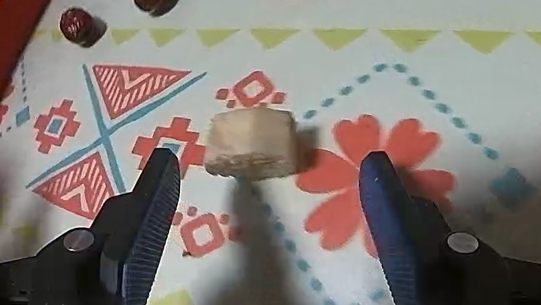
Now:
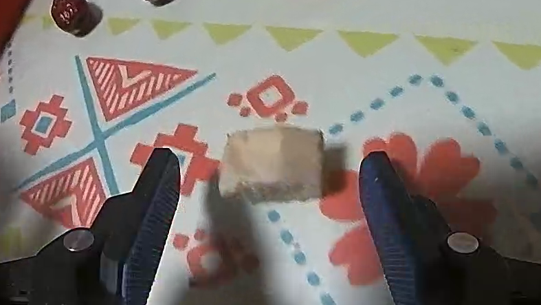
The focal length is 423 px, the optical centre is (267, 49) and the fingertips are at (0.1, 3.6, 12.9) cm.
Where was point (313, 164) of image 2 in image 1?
[283, 139]
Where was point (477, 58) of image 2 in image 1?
[438, 45]
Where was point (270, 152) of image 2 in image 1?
[244, 129]
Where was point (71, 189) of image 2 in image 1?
[80, 180]
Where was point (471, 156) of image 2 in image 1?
[431, 132]
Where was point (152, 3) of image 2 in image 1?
[150, 14]
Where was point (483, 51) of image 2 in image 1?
[444, 39]
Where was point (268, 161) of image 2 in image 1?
[244, 137]
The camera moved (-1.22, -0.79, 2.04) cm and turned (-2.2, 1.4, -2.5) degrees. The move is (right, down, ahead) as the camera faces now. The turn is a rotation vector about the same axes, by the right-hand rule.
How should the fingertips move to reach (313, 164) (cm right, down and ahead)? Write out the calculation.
In image 1: (283, 139)
Lens distortion: small
With the camera's turn undone = (283, 139) rotated by (2.2, -1.4, 2.5) degrees = (269, 122)
Shift in x = 269 − 313 = -44 px
Pixels from centre = 269 − 267 = 2 px
Depth = (focal length × move right − pixels from centre × move ahead) / shift = (423 × (-1.22) − 2 × 2.04) / (-44) = (-516.06 − 4.08) / (-44) = -520.14 / (-44) = 11.8 cm
Right of the camera = (x − centre x) × depth / focal length = (313 − 267) × 11.8 / 423 = 1.3 cm
Down from the camera = (y − centre y) × depth / focal length = (164 − 49) × 11.8 / 423 = 3.2 cm
From the fingertips = (right, down, depth) − fingertips = (1.3, 3.2, 11.8) − (0.1, 3.6, 12.9) = (1.2, -0.4, -1.1) cm
Is that point where the fingertips would close? yes
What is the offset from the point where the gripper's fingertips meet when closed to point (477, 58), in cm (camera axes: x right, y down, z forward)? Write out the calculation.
In image 1: (438, 45)
Lens distortion: too large to triangulate
Depth ≈ 14.2 cm
Right of the camera ≈ 7.7 cm
Down from the camera ≈ 0.3 cm
From the fingertips = (right, down, depth) − fingertips = (7.7, 0.3, 14.2) − (0.1, 3.6, 12.9) = (7.6, -3.3, 1.3) cm
Is that point where the fingertips would close? no
